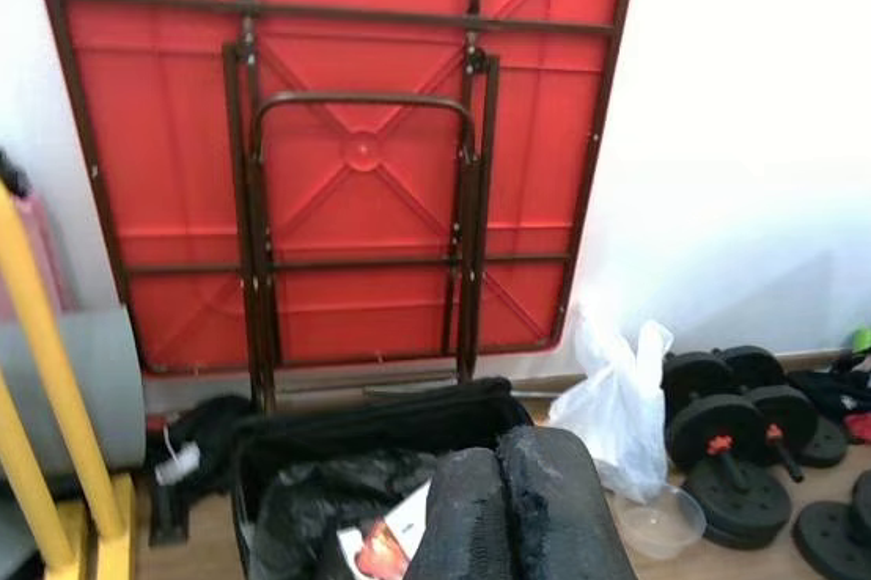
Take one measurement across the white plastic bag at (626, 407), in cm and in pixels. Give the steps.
Physical size ≈ 21.4 cm
Edges: (562, 395), (664, 415)
Size in pixels = √((664 - 562)² + (415 - 395)²) = 104 px
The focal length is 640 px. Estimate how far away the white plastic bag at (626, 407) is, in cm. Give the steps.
Distance from the camera = focal length · physical size / size in pixels = 640 · 21.4 / 104 = 131.7 cm
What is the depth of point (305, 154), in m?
1.065
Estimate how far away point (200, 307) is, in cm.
116.3
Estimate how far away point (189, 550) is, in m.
1.154
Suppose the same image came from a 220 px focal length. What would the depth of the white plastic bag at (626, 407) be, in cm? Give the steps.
Distance from the camera = focal length · physical size / size in pixels = 220 · 21.4 / 104 = 45.3 cm
